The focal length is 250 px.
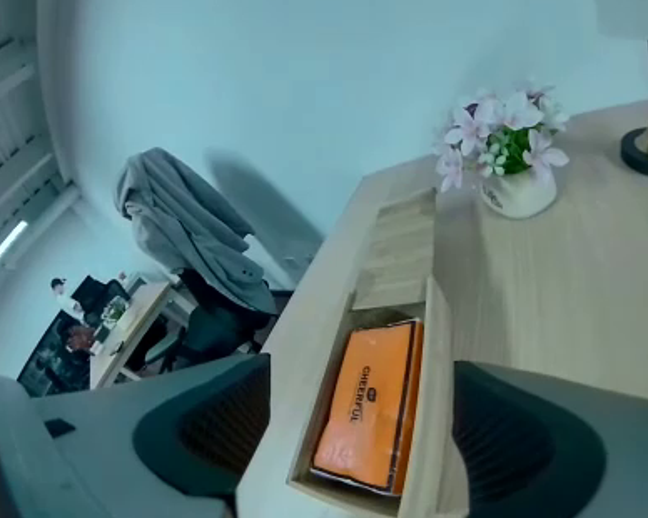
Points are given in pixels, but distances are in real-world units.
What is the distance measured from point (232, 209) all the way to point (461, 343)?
1.07m

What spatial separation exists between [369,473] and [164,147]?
1.49 m

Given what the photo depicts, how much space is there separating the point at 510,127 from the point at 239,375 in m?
0.33

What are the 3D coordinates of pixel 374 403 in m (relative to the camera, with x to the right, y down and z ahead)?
(0.042, 0.128, 0.204)

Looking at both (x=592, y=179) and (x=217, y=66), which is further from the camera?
(x=217, y=66)

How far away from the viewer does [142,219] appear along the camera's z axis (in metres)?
0.81

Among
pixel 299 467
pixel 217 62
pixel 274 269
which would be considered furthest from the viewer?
pixel 274 269

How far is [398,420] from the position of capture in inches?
7.17

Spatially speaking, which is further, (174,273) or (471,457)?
(174,273)

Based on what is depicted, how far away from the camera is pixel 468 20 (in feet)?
1.06

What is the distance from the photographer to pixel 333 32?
0.47m

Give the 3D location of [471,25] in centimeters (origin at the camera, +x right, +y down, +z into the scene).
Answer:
(28.1, -46.9, 32.8)

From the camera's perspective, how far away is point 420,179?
1.799 feet

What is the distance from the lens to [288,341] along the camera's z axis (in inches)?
17.67

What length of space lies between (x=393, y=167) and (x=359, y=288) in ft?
1.59

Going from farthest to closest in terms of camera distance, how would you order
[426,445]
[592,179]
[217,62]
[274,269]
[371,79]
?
[274,269] > [217,62] > [371,79] > [592,179] > [426,445]

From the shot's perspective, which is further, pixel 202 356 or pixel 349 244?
pixel 202 356

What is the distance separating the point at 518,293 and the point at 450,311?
0.09 metres

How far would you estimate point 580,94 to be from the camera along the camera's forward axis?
29.8 cm

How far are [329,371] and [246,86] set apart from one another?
82.4 cm

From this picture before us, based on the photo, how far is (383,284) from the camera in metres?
0.30

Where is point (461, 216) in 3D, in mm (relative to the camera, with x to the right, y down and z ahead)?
(239, -73, 393)

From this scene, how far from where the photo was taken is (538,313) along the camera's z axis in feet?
0.71
